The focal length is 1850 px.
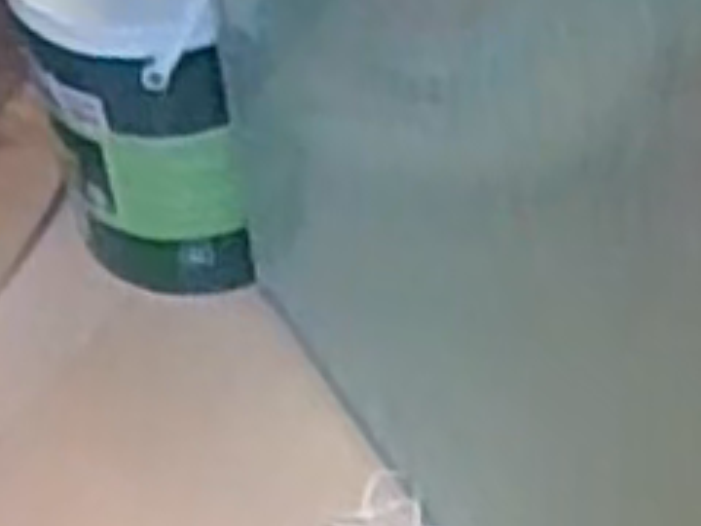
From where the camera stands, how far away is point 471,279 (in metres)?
1.037

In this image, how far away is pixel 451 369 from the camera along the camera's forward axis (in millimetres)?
1038

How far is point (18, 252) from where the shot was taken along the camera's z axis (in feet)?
3.887

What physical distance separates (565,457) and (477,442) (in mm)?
53

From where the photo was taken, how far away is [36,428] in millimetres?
1099

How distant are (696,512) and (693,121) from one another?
0.675 ft

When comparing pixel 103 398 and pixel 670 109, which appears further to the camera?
pixel 103 398

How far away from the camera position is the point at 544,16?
102.1cm

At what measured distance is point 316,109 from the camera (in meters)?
1.076

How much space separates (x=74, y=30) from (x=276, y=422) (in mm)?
253

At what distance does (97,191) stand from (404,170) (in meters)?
0.202

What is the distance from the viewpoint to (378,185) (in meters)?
1.065

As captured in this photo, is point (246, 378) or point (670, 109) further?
point (246, 378)

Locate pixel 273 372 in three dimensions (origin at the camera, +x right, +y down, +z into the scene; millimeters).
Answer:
(-46, 65, 1102)

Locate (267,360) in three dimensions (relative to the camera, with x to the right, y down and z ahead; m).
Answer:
(-0.050, 0.059, 1.109)

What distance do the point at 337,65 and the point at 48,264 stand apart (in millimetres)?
244

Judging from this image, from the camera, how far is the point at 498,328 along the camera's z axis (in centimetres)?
102.6

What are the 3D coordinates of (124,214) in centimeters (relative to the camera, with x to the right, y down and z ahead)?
(-13.5, -2.9, 110.5)

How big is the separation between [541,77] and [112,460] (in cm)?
33.1

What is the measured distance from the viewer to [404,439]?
1.044 metres
